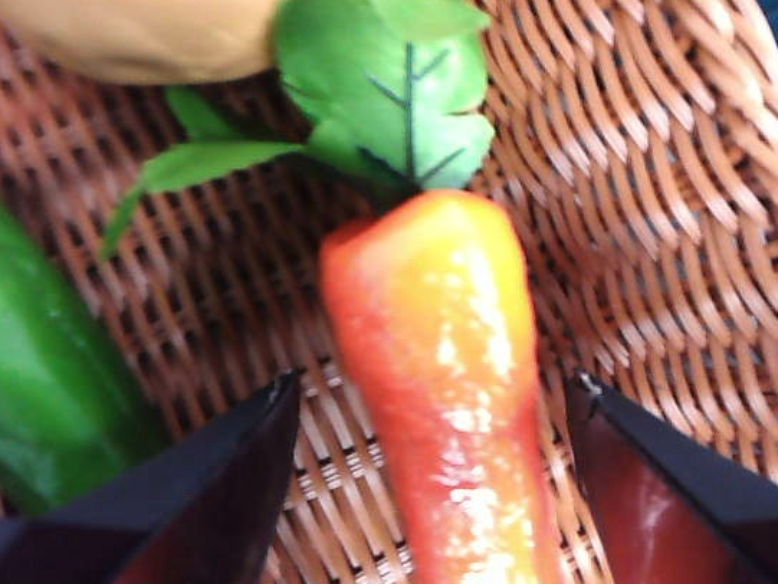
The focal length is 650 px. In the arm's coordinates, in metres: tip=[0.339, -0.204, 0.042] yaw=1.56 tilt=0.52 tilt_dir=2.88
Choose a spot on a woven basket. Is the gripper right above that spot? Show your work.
Woven basket: pixel (706, 276)
Spot straight below the gripper: (434, 391)
Offset right in the image ~ 0.057 m
Offset up in the image ~ 0.023 m
Image right, in the arm's axes = (cos(yaw), sin(yaw)) = (cos(1.56), sin(1.56)) = (0.011, 1.000)
Image up, in the arm's axes = (-sin(yaw), cos(yaw)) = (-1.000, 0.011)
Move = offset right * image right + offset up * image up = 0.057 * (0.011, 1.000) + 0.023 * (-1.000, 0.011) = (-0.022, 0.057) m
Goal = tip + move = (0.339, -0.204) + (-0.022, 0.057) = (0.317, -0.147) m
Distance to move = sqrt((-0.022)**2 + 0.057**2) = 0.061 m
Lined up (within 0.02 m)? 0.061 >= 0.02, so no
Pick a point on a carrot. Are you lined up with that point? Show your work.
Carrot: pixel (426, 295)
Spot straight below the gripper: (434, 391)
Offset right in the image ~ -0.004 m
Offset up in the image ~ 0.018 m
Image right, in the arm's axes = (cos(yaw), sin(yaw)) = (cos(1.56), sin(1.56)) = (0.011, 1.000)
Image up, in the arm's axes = (-sin(yaw), cos(yaw)) = (-1.000, 0.011)
Move = offset right * image right + offset up * image up = -0.004 * (0.011, 1.000) + 0.018 * (-1.000, 0.011) = (-0.018, -0.004) m
Goal = tip + move = (0.339, -0.204) + (-0.018, -0.004) = (0.321, -0.208) m
Distance to move = sqrt((-0.018)**2 + (-0.004)**2) = 0.018 m
Lined up (within 0.02 m)? 0.018 < 0.02, so yes
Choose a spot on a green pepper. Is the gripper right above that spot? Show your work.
Green pepper: pixel (58, 416)
Spot straight below the gripper: (434, 391)
Offset right in the image ~ -0.068 m
Offset up in the image ~ -0.003 m
Image right, in the arm's axes = (cos(yaw), sin(yaw)) = (cos(1.56), sin(1.56)) = (0.011, 1.000)
Image up, in the arm's axes = (-sin(yaw), cos(yaw)) = (-1.000, 0.011)
Move = offset right * image right + offset up * image up = -0.068 * (0.011, 1.000) + (-0.003) * (-1.000, 0.011) = (0.002, -0.068) m
Goal = tip + move = (0.339, -0.204) + (0.002, -0.068) = (0.341, -0.272) m
Distance to move = sqrt(0.002**2 + (-0.068)**2) = 0.068 m
Lined up (within 0.02 m)? 0.068 >= 0.02, so no
